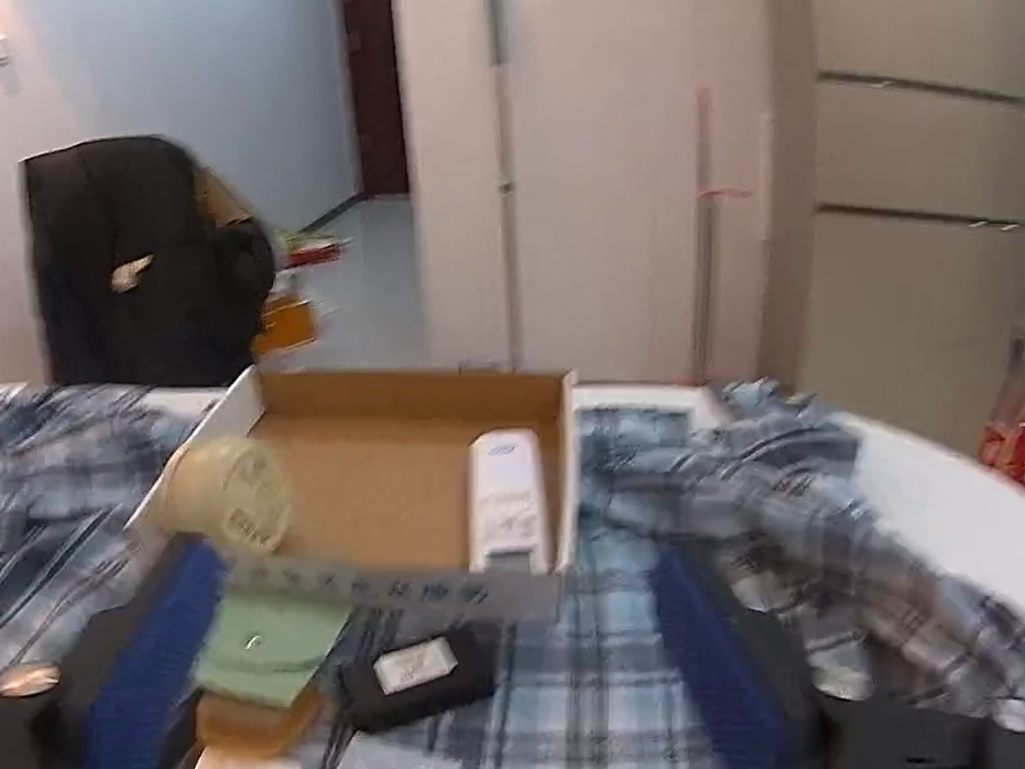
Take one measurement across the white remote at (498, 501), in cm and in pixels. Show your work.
True span ≈ 4.4 cm
Edges: (468, 501), (545, 501)
Span in the image = 545 − 468 = 77 px
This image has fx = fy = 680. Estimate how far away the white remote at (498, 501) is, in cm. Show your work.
Distance = focal length × true span ÷ span in the image = 680 × 4.4 ÷ 77 = 38.9 cm
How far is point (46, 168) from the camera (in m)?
1.415
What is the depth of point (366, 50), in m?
4.162
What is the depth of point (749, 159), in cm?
150.8
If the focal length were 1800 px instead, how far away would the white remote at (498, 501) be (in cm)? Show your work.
Distance = focal length × true span ÷ span in the image = 1800 × 4.4 ÷ 77 = 102.9 cm
